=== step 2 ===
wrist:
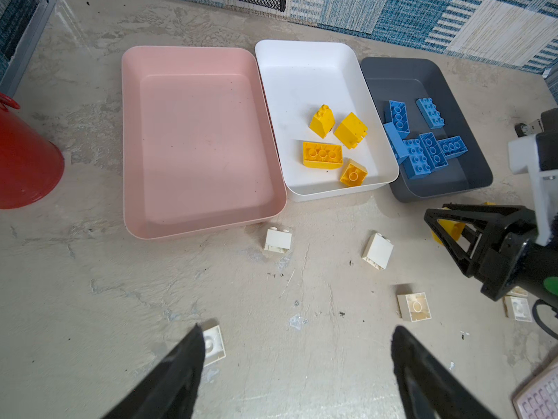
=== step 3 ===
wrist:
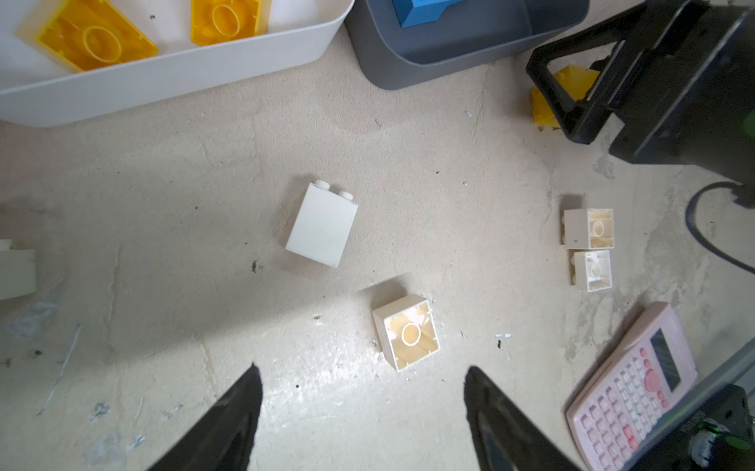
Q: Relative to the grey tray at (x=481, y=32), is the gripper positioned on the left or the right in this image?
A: left
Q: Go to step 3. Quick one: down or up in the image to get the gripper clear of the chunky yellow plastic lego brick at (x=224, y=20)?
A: down
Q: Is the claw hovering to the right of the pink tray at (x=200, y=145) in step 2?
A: Yes
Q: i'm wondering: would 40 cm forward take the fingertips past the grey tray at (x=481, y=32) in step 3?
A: Yes
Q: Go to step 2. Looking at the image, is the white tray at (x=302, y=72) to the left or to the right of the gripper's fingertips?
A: right
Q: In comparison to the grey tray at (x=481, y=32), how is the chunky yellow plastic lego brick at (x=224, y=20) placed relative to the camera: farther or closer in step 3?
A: closer
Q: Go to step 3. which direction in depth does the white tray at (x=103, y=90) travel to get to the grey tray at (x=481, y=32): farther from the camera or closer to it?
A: farther
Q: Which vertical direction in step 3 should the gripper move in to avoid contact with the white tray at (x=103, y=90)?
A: down
